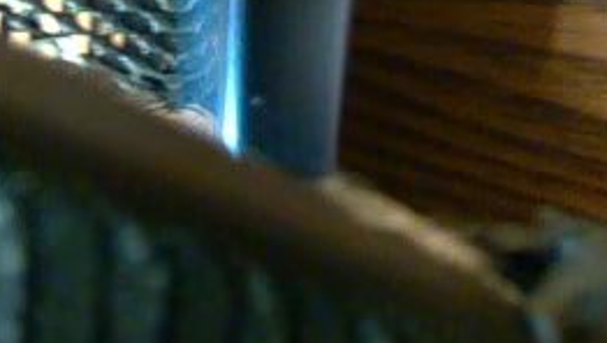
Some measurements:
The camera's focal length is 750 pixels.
[INFO] the spot at [390, 158] camera distance: 0.087 m.
[INFO] the spot at [520, 82] z-depth: 0.070 m.
[INFO] dist the spot at [353, 22] to the spot at [575, 114]: 0.032 m.
